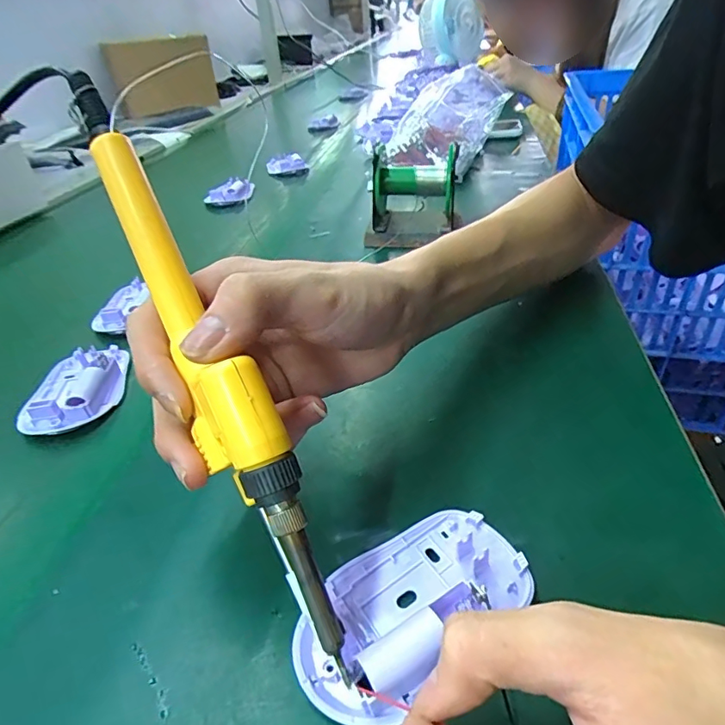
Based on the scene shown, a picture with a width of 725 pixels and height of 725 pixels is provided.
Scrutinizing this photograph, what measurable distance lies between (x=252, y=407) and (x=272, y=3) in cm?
166.2

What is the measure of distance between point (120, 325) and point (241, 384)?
28.5 cm

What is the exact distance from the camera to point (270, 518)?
164 millimetres

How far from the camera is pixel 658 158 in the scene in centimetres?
30.1

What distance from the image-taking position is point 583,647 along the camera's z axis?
0.14m

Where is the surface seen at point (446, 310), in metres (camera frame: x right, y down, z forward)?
(0.046, -0.029, 0.276)

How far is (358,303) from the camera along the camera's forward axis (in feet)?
0.67

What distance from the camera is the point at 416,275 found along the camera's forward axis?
241 mm

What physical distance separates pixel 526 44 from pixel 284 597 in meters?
1.17

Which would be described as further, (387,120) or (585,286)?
(387,120)

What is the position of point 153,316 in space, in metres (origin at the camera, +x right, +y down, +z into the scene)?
(-0.081, -0.018, 0.193)

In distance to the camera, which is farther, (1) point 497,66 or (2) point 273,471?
(1) point 497,66

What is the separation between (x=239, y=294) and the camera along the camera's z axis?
16.8 centimetres

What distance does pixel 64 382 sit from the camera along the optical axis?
0.35 m

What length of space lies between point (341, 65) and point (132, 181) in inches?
89.61

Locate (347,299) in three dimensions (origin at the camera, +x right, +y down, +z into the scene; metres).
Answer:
(-0.006, -0.025, 0.199)

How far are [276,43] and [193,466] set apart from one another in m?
1.74

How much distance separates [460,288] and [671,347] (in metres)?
0.51

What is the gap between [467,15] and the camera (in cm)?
135.5

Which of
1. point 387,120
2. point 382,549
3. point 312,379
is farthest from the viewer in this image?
point 387,120

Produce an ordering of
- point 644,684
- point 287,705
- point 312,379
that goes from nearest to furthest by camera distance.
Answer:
1. point 644,684
2. point 287,705
3. point 312,379

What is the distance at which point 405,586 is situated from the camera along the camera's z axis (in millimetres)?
209

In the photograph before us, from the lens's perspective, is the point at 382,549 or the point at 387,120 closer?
the point at 382,549
